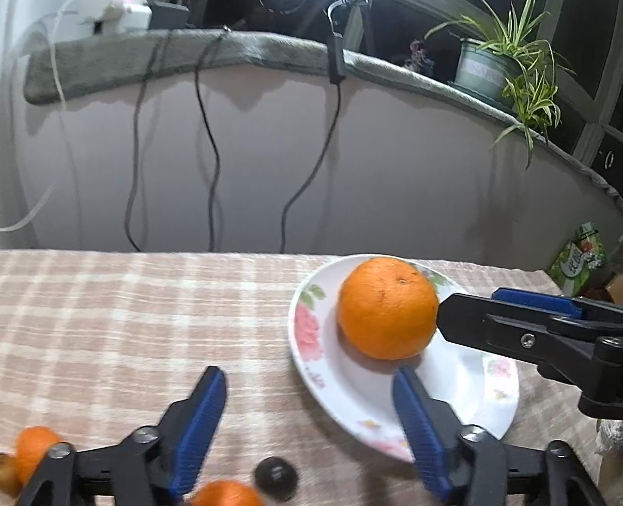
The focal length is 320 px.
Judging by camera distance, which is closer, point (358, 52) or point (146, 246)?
point (146, 246)

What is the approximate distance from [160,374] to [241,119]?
32.3cm

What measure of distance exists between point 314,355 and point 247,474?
8.1cm

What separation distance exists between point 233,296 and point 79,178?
334 millimetres

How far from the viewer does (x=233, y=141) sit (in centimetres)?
39.7

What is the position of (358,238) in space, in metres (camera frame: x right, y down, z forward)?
(0.079, -0.026, 0.537)

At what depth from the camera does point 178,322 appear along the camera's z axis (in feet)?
0.688

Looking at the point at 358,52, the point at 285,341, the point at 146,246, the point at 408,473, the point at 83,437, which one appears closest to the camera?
the point at 83,437

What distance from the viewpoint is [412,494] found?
141mm

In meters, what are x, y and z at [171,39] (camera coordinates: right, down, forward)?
(-0.162, -0.259, 0.287)

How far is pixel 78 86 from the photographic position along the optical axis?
0.920 feet

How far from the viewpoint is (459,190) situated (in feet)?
1.679

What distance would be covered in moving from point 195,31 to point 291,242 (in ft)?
1.153

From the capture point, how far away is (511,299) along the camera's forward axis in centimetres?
16.4

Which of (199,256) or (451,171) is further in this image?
(451,171)

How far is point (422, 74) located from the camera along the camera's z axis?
38.83 inches

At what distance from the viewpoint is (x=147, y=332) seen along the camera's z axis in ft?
0.643

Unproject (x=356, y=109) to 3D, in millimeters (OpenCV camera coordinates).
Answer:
(60, -196, 399)

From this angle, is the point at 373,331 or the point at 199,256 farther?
the point at 199,256

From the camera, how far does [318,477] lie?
14.5cm

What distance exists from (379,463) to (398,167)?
0.413 meters

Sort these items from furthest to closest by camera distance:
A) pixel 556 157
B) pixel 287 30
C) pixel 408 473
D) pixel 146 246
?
1. pixel 556 157
2. pixel 146 246
3. pixel 287 30
4. pixel 408 473

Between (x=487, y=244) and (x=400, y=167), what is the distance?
301 millimetres
